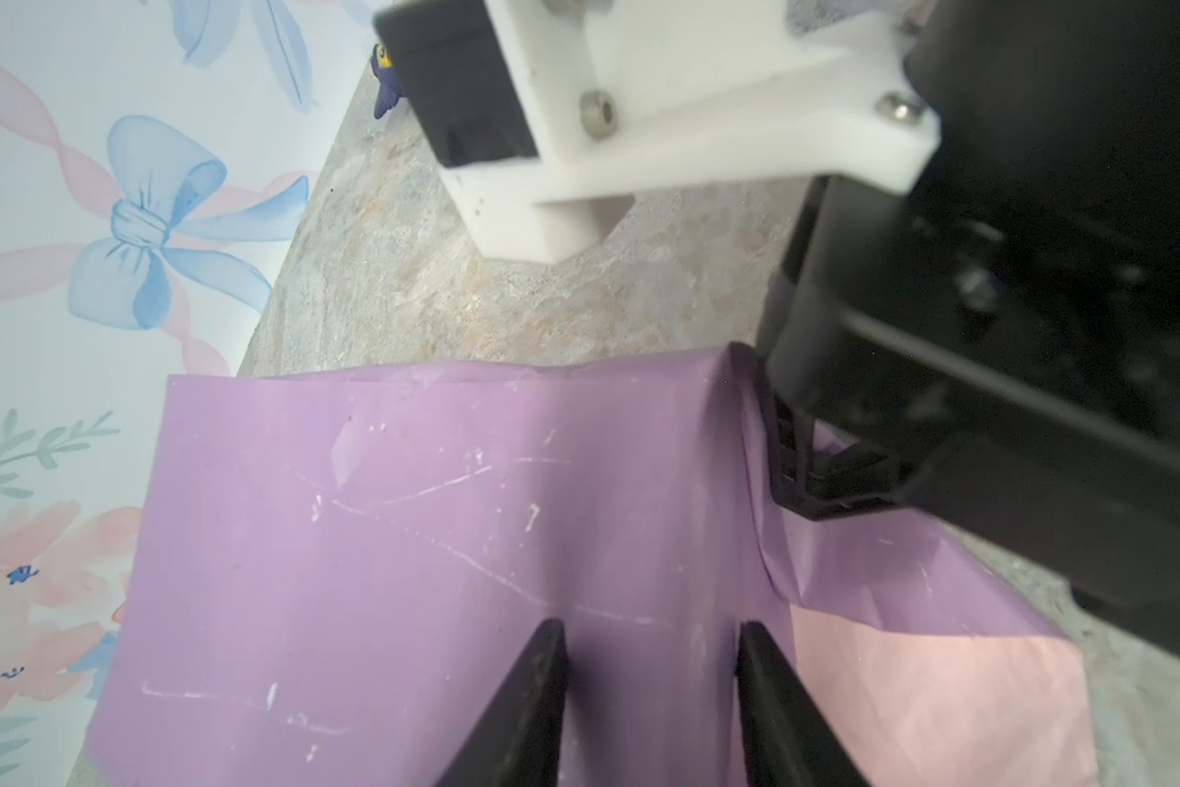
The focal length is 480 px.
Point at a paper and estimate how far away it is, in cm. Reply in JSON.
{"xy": [428, 524], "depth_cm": 11.8}
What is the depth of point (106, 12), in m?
0.326
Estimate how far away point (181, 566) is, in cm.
14.9
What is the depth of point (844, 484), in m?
0.128
